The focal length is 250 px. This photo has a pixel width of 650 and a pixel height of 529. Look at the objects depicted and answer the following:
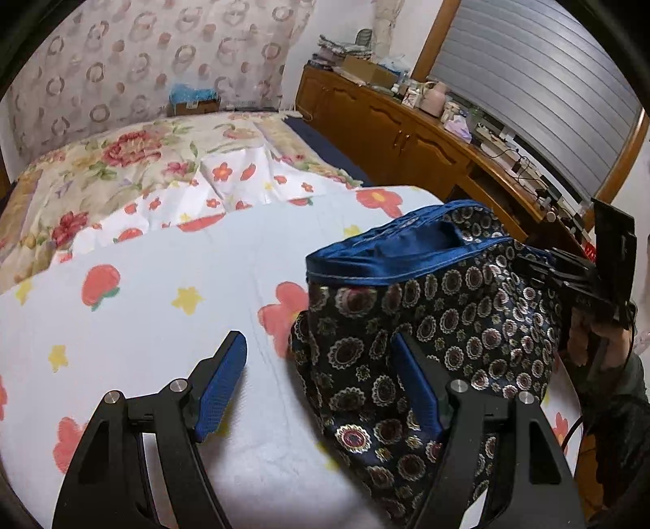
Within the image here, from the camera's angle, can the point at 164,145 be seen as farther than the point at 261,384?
Yes

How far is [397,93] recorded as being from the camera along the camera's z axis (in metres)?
1.174

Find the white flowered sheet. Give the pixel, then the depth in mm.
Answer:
[142,326], 116 mm

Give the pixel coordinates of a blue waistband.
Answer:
[390, 257]

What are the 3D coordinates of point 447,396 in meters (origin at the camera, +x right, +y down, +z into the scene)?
(0.042, 0.040, 0.067)

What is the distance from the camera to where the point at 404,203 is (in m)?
0.267

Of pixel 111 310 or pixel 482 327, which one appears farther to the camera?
pixel 482 327

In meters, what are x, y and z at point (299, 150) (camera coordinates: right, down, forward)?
(-0.070, -0.444, 0.828)

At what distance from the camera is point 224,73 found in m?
1.156

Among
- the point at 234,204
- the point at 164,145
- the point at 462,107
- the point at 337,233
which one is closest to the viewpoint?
the point at 337,233

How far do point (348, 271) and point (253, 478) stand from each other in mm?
109

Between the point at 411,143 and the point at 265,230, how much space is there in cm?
121.9

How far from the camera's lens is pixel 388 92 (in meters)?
1.169

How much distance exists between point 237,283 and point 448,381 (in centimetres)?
12.8

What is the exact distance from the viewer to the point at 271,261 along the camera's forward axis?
0.169 meters

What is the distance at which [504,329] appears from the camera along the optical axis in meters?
0.141

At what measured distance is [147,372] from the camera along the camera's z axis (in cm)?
10.3

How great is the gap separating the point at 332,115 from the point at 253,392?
172.7cm

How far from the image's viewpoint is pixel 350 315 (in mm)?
96
